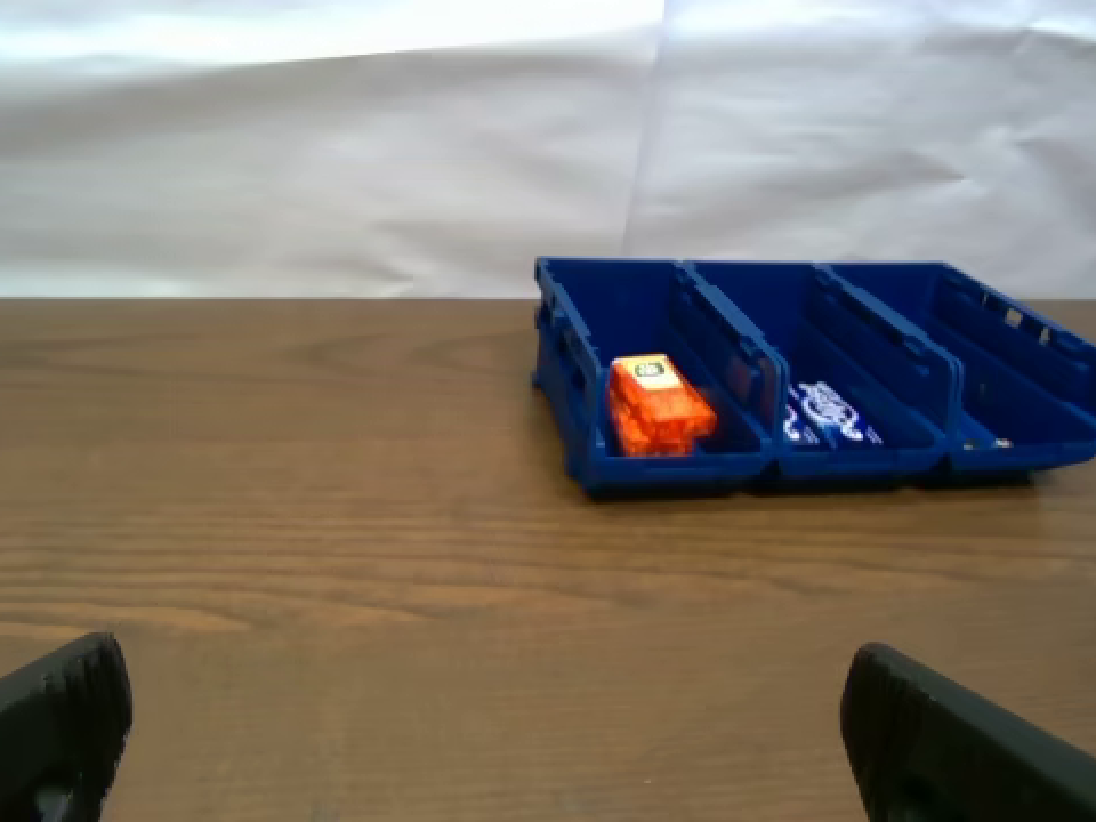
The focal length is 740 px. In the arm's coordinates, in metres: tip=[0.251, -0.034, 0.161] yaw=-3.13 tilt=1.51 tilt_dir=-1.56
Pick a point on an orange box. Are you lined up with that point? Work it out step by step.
Orange box: pixel (661, 412)
Going straight down, the gripper lands: below the picture
Gap right in the picture ≈ 0.091 m
Gap up in the picture ≈ 0.285 m
Picture right, in the arm's axes = (cos(yaw), sin(yaw)) = (cos(-3.13), sin(-3.13)) = (-1.000, -0.012)
Picture up, in the arm's axes = (-sin(yaw), cos(yaw)) = (0.012, -1.000)
Move = gap right × picture right + gap up × picture up = 0.091 × (-1.000, -0.012) + 0.285 × (0.012, -1.000) = (-0.088, -0.286) m
Goal = tip + move = (0.251, -0.034) + (-0.088, -0.286) = (0.163, -0.320) m
Length of the move = √((-0.088)² + (-0.286)²) = 0.299 m
Lined up (within 0.02 m)? 0.299 ≥ 0.02, so no
